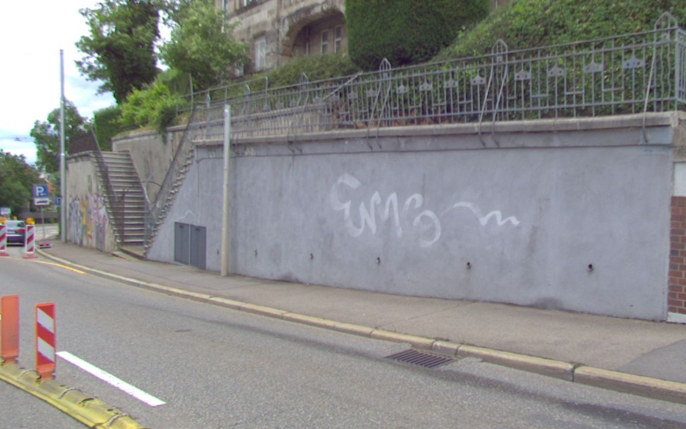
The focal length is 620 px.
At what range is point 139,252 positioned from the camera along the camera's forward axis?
73.6ft

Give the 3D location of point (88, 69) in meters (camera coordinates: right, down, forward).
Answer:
(-16.91, -9.50, 44.11)

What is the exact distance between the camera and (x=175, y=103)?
23.6m

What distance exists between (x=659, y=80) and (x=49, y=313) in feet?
32.0

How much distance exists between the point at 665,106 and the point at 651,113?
696 millimetres

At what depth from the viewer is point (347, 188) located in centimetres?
1125

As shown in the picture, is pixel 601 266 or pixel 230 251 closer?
pixel 601 266

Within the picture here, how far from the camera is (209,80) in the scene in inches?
994

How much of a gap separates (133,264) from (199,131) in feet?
14.7

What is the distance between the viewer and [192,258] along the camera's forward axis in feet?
55.8

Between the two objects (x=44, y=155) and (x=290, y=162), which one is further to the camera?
(x=44, y=155)

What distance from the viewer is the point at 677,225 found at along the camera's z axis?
6.65 metres

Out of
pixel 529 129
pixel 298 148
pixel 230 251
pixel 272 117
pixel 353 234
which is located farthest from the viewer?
pixel 272 117

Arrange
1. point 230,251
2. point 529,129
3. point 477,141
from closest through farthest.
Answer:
1. point 529,129
2. point 477,141
3. point 230,251

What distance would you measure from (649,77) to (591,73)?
0.83 m

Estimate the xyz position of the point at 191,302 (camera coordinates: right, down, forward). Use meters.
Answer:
(-2.72, 1.56, 11.80)

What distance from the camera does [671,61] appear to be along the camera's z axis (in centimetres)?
731

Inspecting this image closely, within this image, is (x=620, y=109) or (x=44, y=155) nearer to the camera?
(x=620, y=109)

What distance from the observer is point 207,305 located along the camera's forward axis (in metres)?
11.2

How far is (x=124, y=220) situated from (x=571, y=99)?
2039 cm

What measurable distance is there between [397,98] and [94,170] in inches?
758

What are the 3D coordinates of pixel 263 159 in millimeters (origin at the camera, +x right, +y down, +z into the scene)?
(-1659, -1140, 13518)

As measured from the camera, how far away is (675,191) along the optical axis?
6772 millimetres
